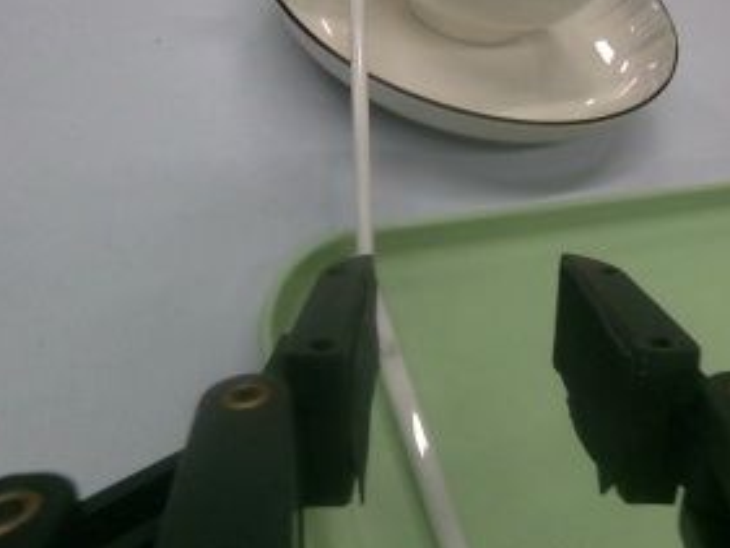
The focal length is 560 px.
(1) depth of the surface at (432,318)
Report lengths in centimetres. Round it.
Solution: 16 cm
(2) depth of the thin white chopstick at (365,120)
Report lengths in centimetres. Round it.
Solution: 18 cm
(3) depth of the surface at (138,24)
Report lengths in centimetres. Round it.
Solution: 23 cm
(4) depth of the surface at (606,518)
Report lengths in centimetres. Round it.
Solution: 14 cm
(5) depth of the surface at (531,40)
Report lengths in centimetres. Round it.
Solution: 25 cm
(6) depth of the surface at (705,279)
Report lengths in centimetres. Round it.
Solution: 19 cm
